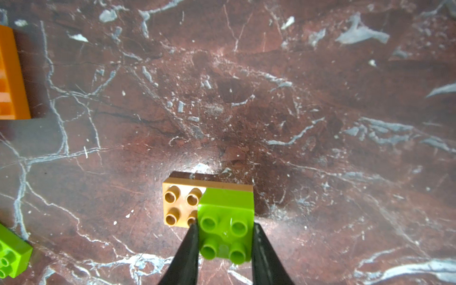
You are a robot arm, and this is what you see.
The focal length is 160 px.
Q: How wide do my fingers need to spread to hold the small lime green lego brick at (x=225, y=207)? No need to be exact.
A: 1 inch
